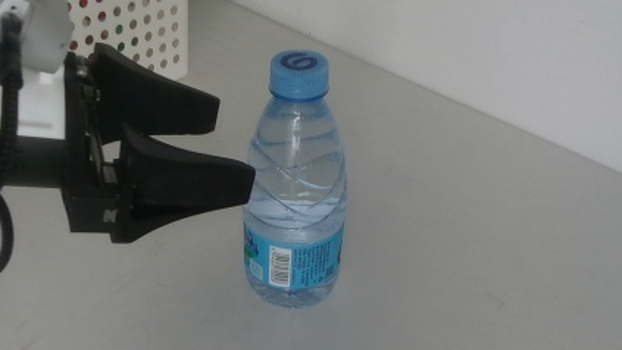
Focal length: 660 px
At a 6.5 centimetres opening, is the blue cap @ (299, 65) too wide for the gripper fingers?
No.

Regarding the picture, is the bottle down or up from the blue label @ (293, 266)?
Up.

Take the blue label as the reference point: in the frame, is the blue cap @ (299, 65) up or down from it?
Up.

